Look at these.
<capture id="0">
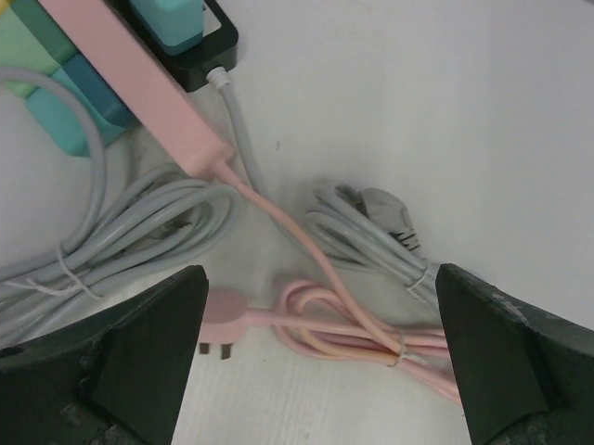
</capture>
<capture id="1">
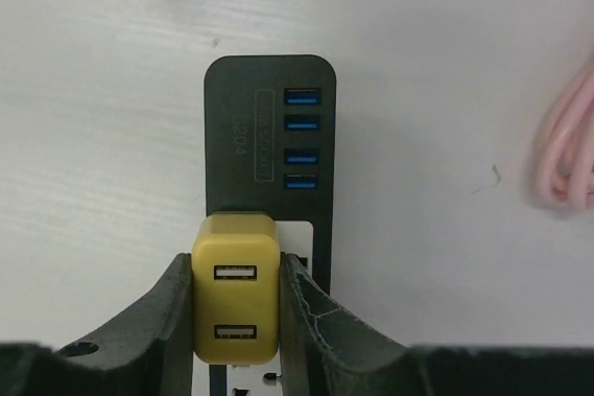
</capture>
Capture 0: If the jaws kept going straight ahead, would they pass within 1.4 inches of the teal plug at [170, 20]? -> no
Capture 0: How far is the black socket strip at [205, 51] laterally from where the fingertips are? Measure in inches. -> left 2.9 inches
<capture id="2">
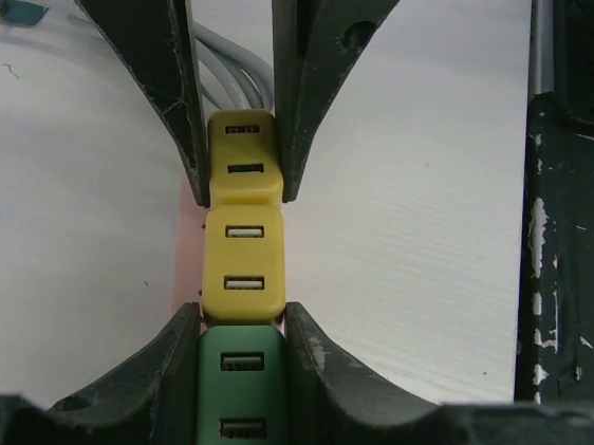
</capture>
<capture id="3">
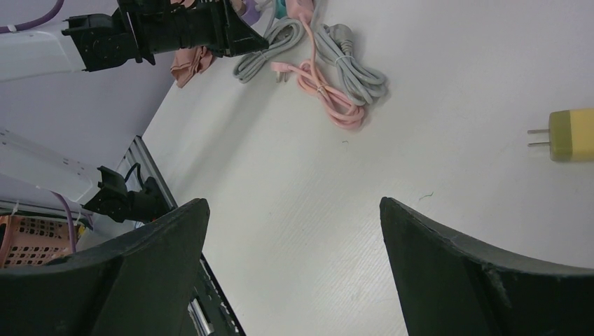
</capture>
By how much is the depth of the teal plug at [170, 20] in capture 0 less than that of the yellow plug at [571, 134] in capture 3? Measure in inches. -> 1.5 inches
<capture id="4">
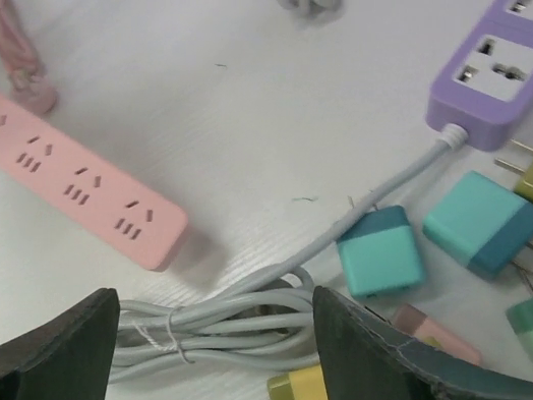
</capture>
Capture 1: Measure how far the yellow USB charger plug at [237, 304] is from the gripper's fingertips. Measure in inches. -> ~0.9 inches
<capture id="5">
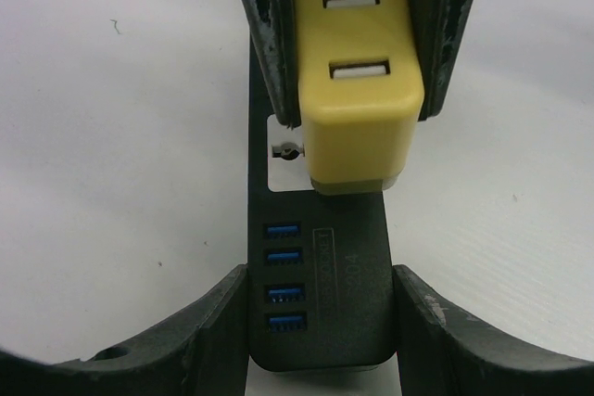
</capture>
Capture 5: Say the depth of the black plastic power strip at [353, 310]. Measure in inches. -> ~5.0 inches
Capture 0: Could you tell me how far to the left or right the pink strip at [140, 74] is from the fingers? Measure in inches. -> left 4.0 inches
